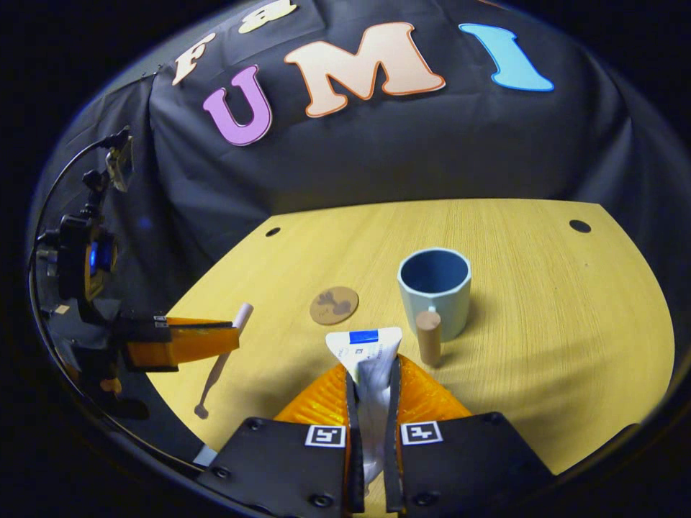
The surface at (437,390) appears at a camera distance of 8.9cm.
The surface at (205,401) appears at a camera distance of 25.6cm.
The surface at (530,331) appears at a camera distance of 21.1cm.
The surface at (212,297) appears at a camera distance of 50.3cm.
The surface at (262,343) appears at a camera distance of 34.4cm.
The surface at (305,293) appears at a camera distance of 42.4cm.
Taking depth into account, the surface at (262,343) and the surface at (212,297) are 25.5cm apart.
